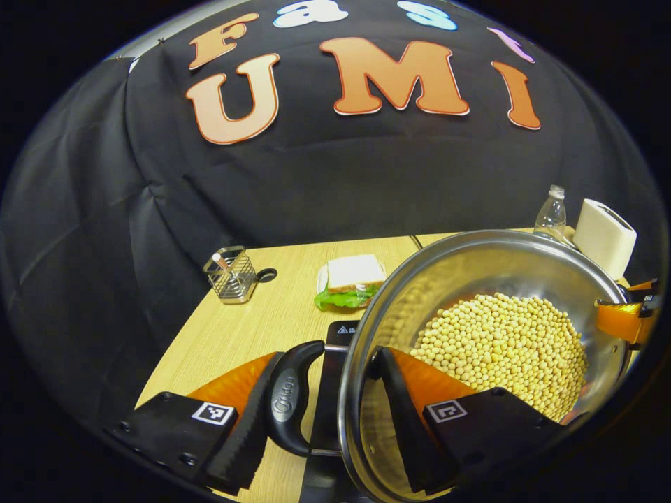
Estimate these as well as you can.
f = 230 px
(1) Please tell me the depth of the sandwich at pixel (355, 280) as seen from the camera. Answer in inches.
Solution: About 15.6 inches
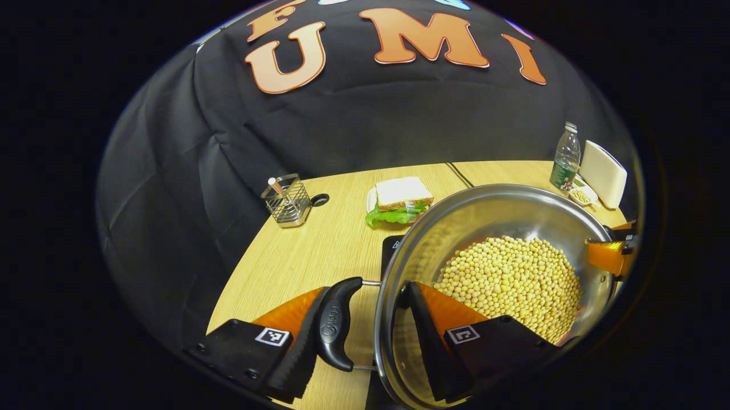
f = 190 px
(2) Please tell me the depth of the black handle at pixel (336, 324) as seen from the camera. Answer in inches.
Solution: About 3.3 inches
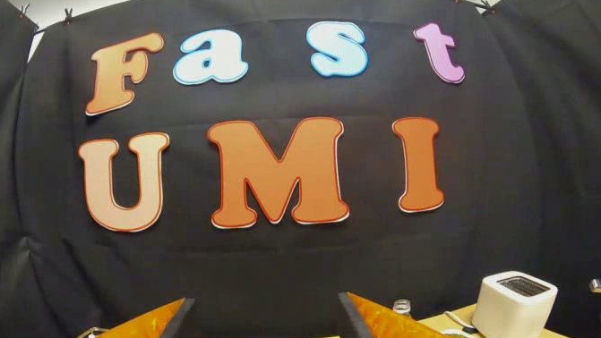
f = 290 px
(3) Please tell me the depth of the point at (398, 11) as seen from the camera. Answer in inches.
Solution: About 39.4 inches
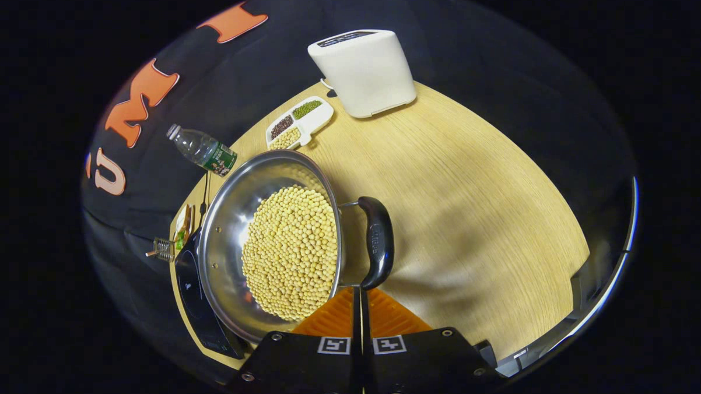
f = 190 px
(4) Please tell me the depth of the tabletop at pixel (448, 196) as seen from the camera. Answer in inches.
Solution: About 7.0 inches
